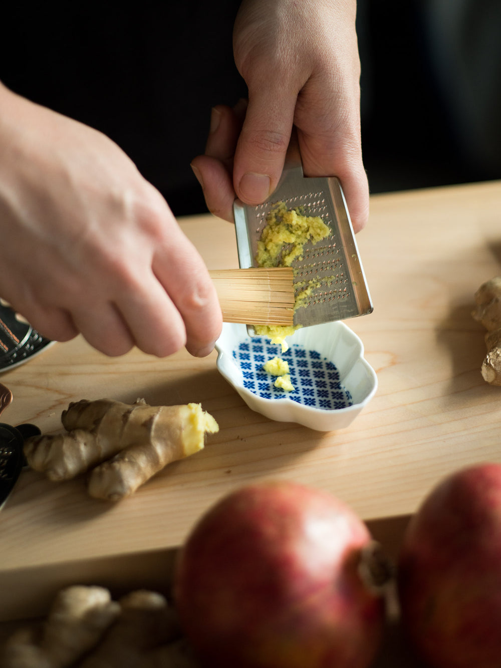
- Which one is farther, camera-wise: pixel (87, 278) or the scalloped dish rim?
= scalloped dish rim
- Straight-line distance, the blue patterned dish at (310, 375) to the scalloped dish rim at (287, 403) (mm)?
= 50
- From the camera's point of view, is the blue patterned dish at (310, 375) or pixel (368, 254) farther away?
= pixel (368, 254)
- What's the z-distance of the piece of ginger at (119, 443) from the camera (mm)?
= 424
